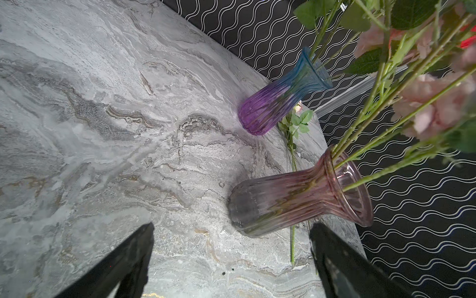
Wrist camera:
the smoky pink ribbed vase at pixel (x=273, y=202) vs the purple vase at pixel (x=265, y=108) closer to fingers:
smoky pink ribbed vase
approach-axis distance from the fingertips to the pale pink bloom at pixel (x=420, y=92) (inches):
4.6
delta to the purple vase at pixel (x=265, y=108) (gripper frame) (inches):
3.0 right / 1.2 down / 13.6 forward
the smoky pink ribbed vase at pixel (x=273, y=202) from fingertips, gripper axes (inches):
2.4 right / 4.4 down / 5.1 forward
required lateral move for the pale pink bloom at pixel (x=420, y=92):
right
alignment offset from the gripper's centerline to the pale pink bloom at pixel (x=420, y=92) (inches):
7.9 right / 2.0 up
